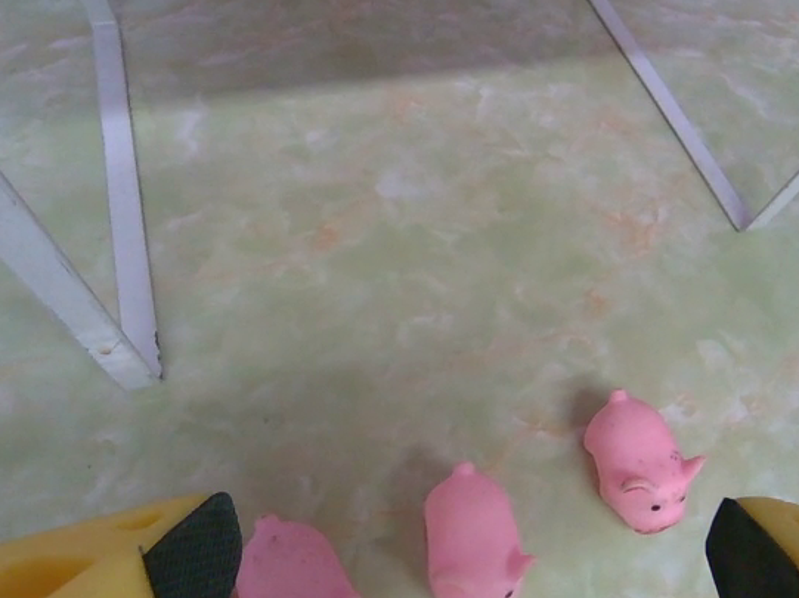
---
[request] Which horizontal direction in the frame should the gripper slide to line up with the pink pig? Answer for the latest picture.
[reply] right
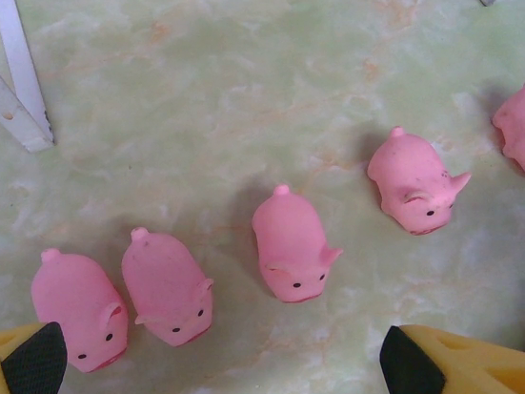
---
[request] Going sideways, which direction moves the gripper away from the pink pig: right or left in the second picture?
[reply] right
